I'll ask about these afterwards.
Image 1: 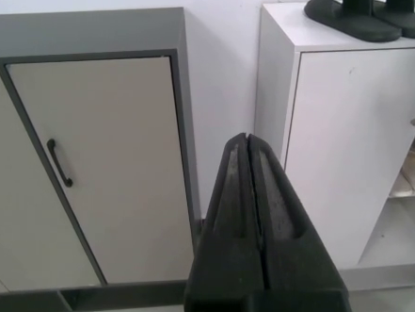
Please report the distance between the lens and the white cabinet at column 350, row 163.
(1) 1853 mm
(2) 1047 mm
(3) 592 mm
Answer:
(3) 592 mm
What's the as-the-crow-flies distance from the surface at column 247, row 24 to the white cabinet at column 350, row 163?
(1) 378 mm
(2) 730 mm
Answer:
(1) 378 mm
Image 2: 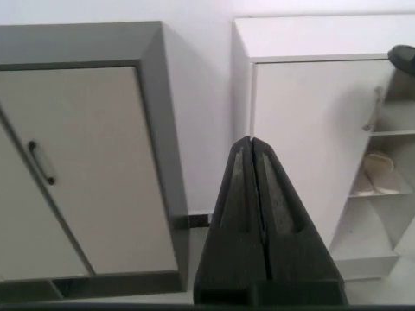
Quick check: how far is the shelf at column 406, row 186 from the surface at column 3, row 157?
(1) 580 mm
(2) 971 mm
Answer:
(2) 971 mm
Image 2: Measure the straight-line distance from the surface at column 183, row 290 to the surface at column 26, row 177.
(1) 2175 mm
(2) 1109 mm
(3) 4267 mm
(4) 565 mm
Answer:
(4) 565 mm
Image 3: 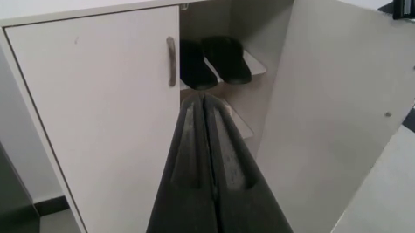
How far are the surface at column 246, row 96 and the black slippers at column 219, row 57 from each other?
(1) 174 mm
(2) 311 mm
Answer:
(1) 174 mm
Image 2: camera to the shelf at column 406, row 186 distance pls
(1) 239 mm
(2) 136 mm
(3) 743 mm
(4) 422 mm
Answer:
(3) 743 mm
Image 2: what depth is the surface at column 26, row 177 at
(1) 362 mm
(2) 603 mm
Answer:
(2) 603 mm
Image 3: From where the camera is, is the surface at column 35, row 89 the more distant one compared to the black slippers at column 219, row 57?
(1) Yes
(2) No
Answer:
(2) No
